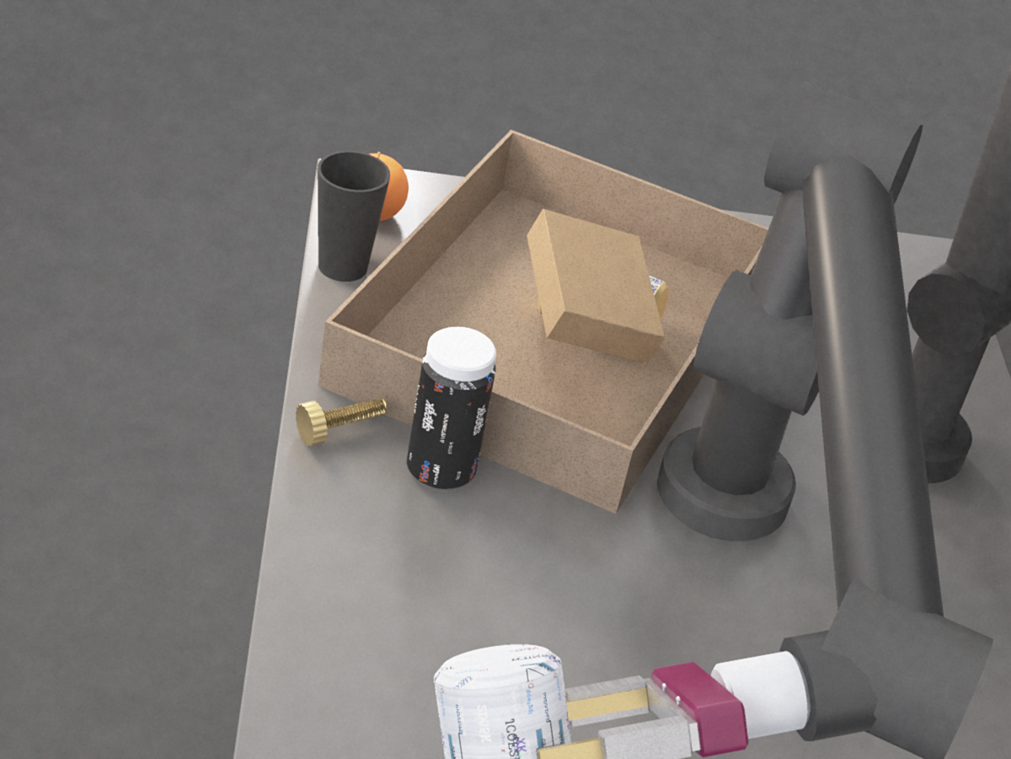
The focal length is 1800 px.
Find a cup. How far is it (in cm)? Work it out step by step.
Pixel: (349, 212)
Edge pixels: (354, 151), (354, 280)
Size in pixels = 280 - 151 = 129 px
Actual size ≈ 12.6 cm
Depth = focal length · actual size / size in pixels = 1800 · 12.6 / 129 = 175.8 cm
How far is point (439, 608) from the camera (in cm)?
146.6
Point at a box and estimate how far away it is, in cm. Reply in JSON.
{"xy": [594, 287], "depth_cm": 166.0}
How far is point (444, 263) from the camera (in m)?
1.826
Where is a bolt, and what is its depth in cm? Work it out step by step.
Pixel: (322, 421)
Edge pixels: (298, 427), (386, 405)
Size in pixels = √((386 - 298)² + (427 - 405)²) = 91 px
Actual size ≈ 8.2 cm
Depth = focal length · actual size / size in pixels = 1800 · 8.2 / 91 = 162.2 cm
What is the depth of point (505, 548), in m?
1.531
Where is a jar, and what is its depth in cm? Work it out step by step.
Pixel: (452, 407)
Edge pixels: (438, 487), (465, 328)
Size in pixels = √((465 - 438)² + (487 - 328)²) = 161 px
Actual size ≈ 14.4 cm
Depth = focal length · actual size / size in pixels = 1800 · 14.4 / 161 = 161.0 cm
